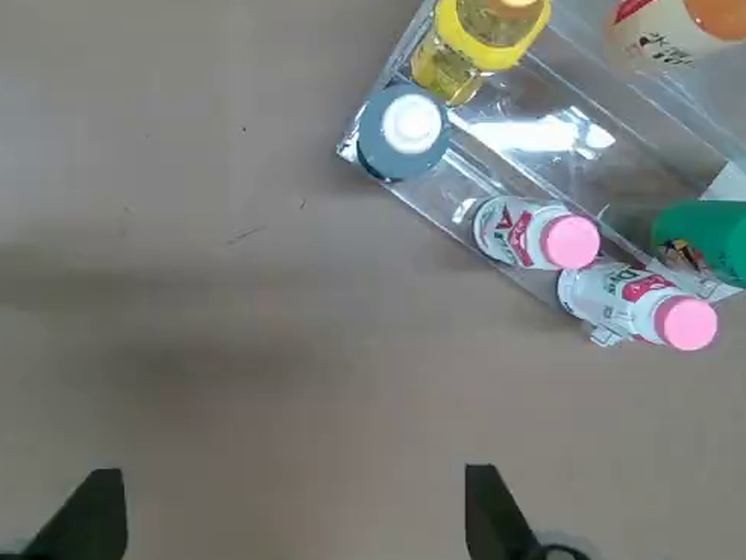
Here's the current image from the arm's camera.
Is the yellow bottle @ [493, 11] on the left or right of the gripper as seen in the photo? Right.
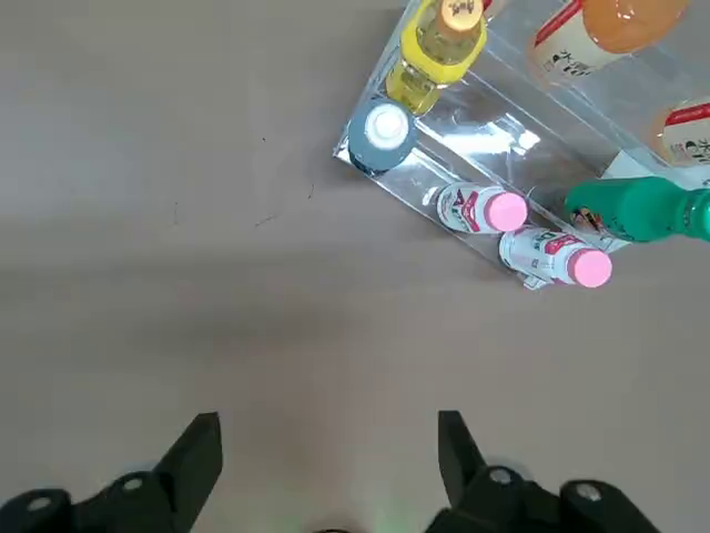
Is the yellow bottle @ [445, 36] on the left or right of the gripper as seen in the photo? Right.
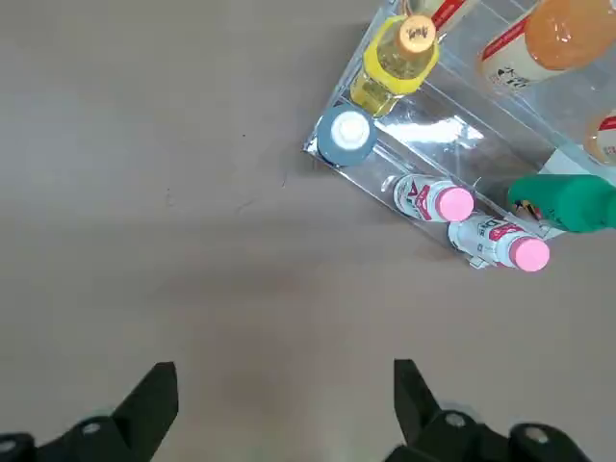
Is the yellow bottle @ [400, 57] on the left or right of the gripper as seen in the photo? Right.
